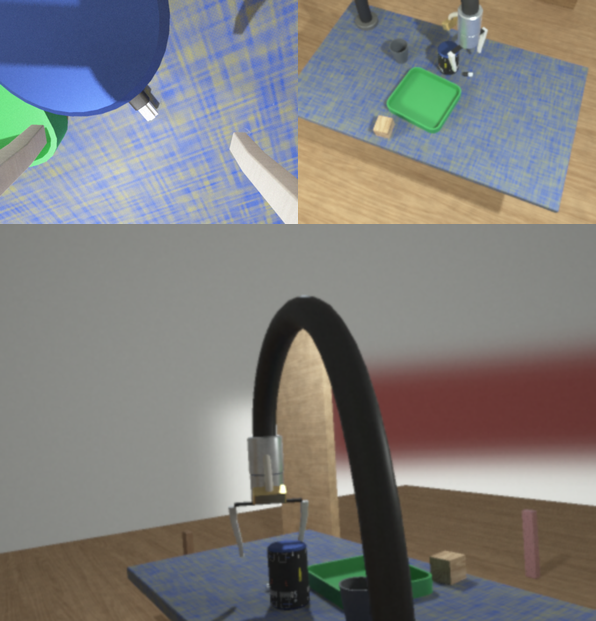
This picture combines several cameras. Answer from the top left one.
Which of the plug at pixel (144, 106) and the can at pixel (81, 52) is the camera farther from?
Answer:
the plug
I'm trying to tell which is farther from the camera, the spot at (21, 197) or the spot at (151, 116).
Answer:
the spot at (21, 197)
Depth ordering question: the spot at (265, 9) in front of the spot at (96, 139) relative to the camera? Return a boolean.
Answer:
true
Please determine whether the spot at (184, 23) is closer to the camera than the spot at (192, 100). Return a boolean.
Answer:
true
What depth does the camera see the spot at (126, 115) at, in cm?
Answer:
22 centimetres
